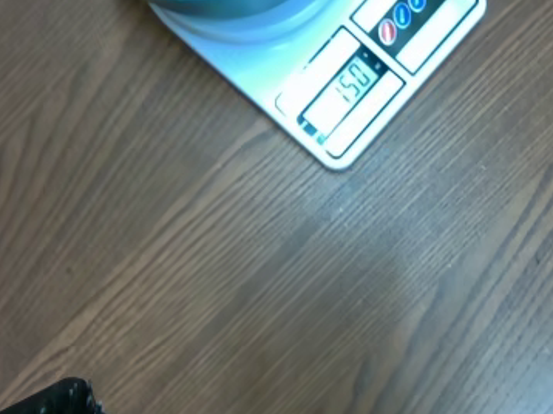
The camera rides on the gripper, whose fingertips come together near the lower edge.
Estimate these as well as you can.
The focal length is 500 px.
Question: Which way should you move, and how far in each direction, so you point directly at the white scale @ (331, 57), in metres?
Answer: left by 0.007 and up by 0.030

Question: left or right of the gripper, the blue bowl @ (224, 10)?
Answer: left

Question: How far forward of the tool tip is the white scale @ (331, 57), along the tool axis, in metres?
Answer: 0.265

